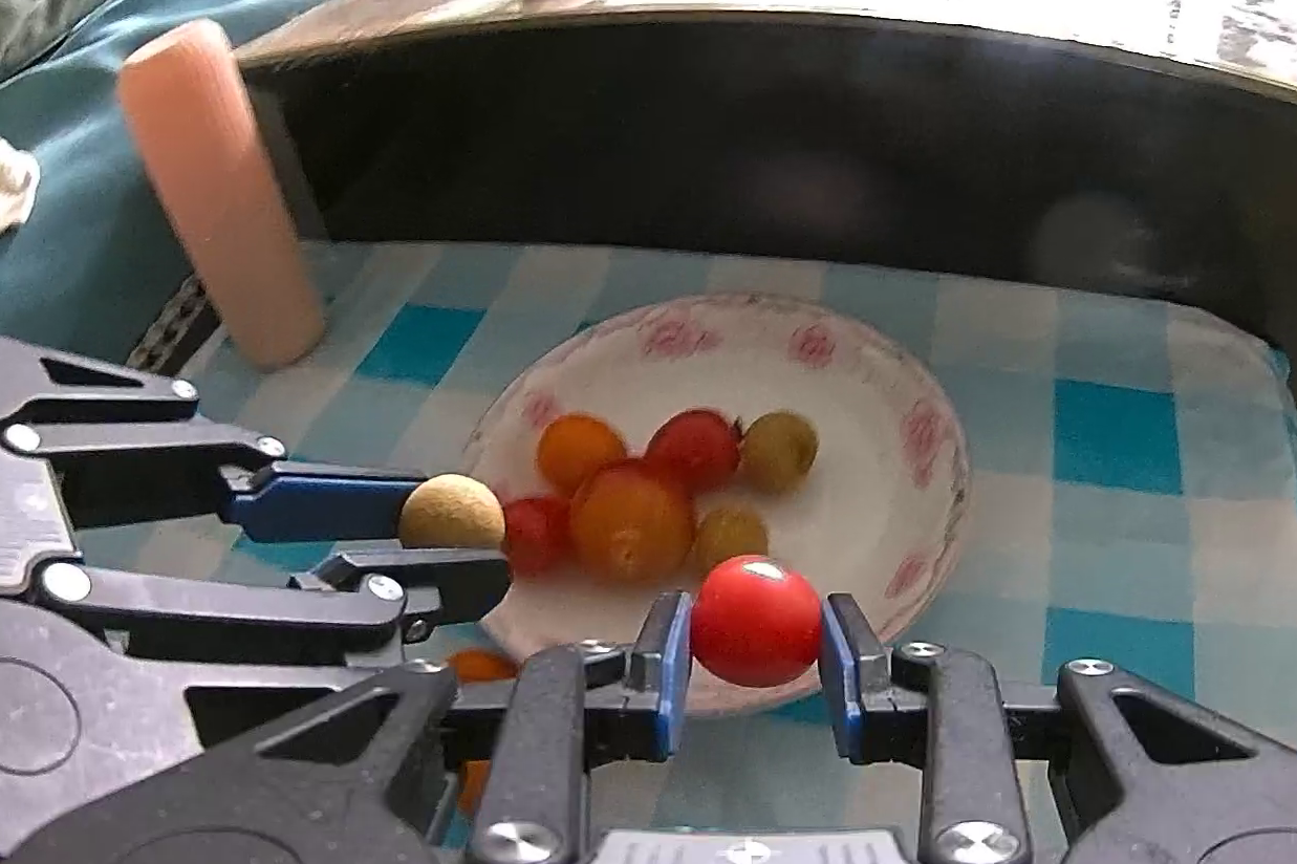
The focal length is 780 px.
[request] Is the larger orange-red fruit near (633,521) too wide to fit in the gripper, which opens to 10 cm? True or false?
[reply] false
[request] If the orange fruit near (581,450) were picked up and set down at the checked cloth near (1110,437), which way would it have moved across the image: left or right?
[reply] right
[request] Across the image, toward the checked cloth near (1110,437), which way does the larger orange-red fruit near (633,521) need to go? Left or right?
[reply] right
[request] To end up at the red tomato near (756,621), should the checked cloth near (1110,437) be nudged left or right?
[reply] left
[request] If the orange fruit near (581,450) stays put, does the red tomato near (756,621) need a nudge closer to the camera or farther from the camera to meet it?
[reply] farther
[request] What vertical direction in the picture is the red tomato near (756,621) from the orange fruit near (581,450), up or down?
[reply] down
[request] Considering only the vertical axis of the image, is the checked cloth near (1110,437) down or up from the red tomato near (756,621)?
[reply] up
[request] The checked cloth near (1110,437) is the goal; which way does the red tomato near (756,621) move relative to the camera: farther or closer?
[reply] farther
